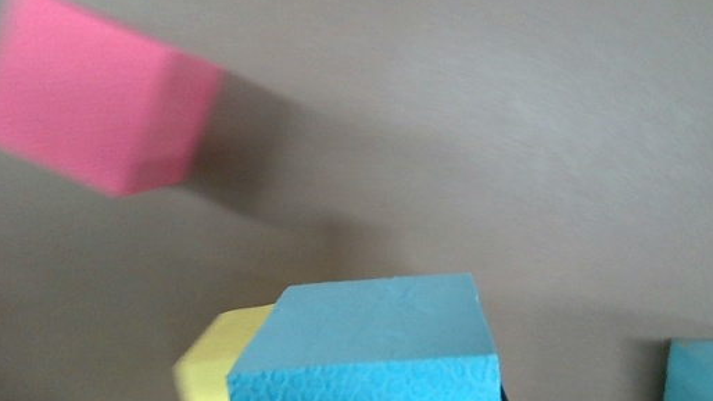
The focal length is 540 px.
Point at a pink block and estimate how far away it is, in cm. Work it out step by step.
Position in the image: (85, 97)
Opposite edges: (60, 172), (121, 27)
Span in pixels = √((121 − 60)² + (172 − 27)²) = 157 px
Real span ≈ 5.9 cm
Distance from the camera = focal length × real span ÷ span in pixels = 540 × 5.9 ÷ 157 = 20.3 cm
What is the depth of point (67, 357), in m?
0.27
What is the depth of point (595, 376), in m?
0.28
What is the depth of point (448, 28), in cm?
24.9
